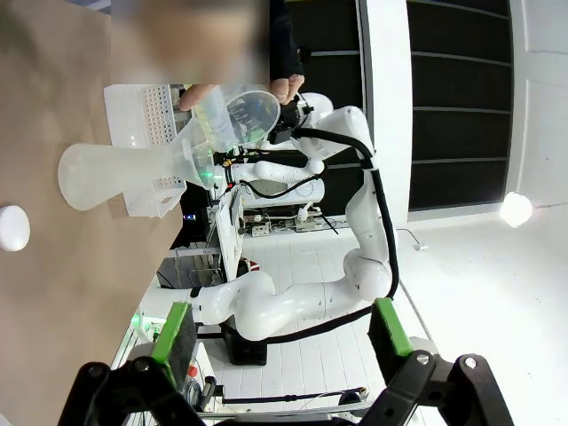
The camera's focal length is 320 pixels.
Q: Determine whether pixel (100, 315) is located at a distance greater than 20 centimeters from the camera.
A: yes
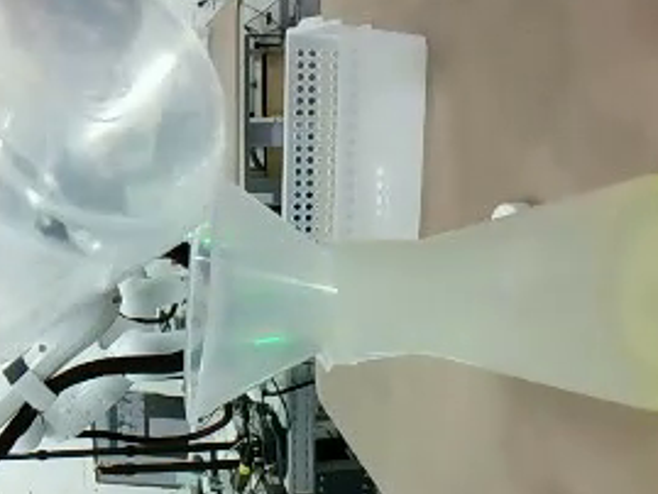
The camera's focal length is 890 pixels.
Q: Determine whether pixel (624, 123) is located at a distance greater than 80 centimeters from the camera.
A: no
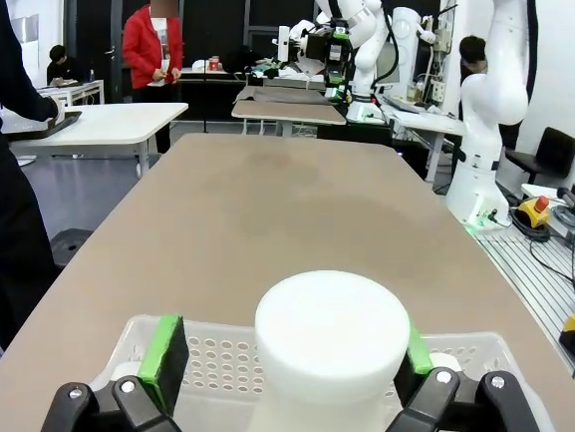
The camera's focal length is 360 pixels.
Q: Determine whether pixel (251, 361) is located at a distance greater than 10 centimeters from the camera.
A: yes
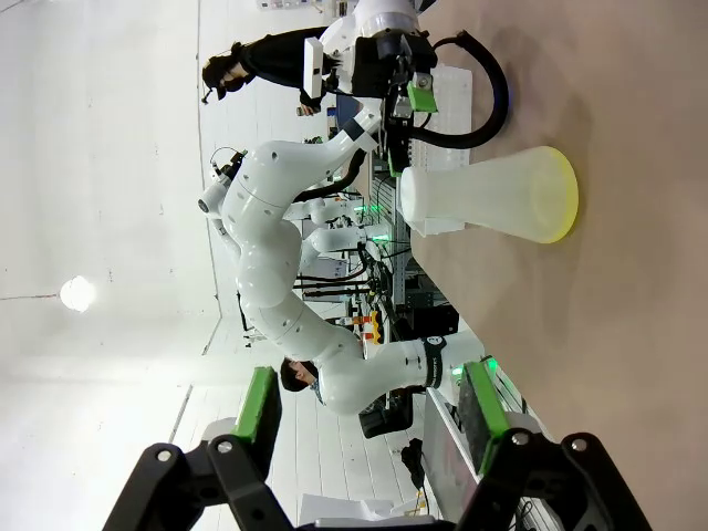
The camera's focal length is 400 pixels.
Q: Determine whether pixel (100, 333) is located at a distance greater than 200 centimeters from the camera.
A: yes
